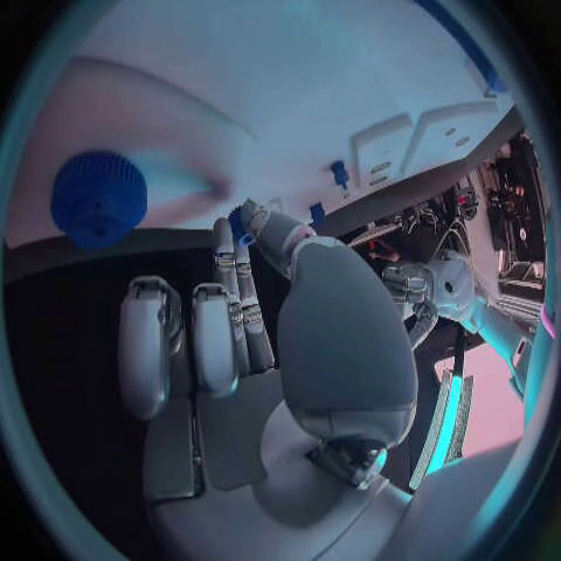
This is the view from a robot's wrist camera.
camera depth of the spot at (241,160)	9.2cm.
camera-to-spot at (319,109) distance	6.6cm.
camera depth of the spot at (379,145)	9.4cm.
direct distance the spot at (319,109)–the spot at (325,210)	19.7cm.
nearest pick (the spot at (172,164), the spot at (325,210))	The spot at (172,164).
